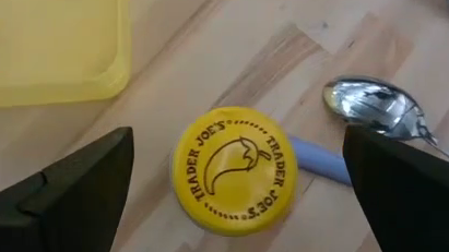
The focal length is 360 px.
[INFO] measured fingertip distance to the spice jar at (235, 169): 2.6 cm.
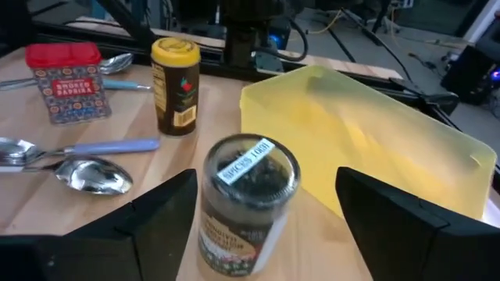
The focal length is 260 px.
[INFO] measured fingertip distance to the jar at (250, 194): 2.7 cm.
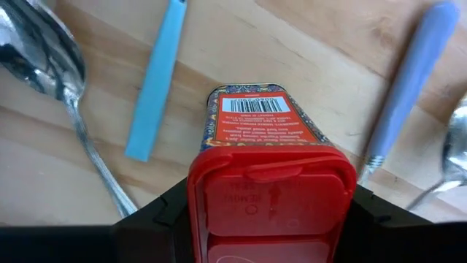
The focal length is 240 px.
[INFO] measured fingertip distance to the blue-handled spoon at (157, 80): 7.2 cm.
